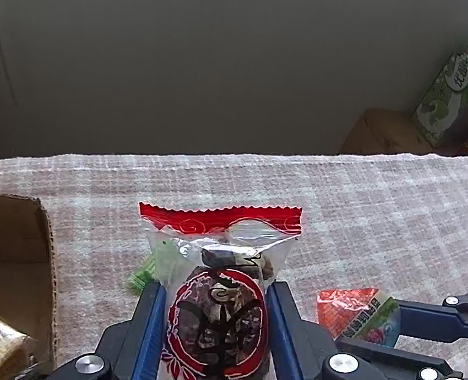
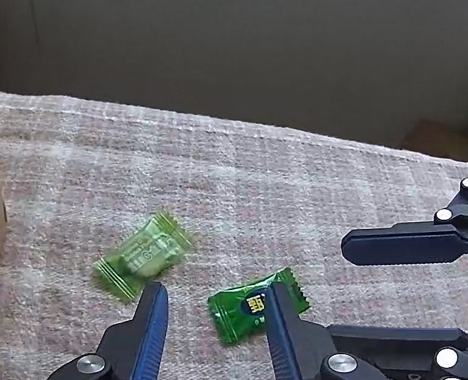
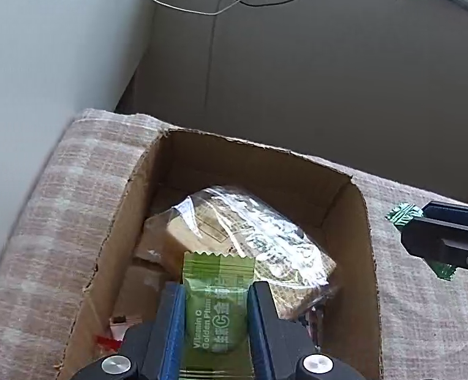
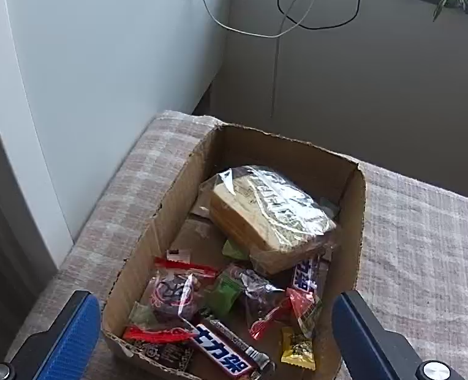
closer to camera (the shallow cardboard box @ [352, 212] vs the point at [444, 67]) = The shallow cardboard box @ [352, 212]
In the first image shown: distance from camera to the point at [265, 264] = 11.9 cm
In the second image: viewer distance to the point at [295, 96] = 71.3 cm
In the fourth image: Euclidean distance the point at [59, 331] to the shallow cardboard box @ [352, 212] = 32.1 cm
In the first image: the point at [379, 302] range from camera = 17.1 cm
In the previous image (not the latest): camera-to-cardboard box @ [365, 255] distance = 25.7 cm
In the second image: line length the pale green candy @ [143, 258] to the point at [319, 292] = 9.5 cm
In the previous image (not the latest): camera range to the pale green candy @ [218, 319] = 11.5 cm
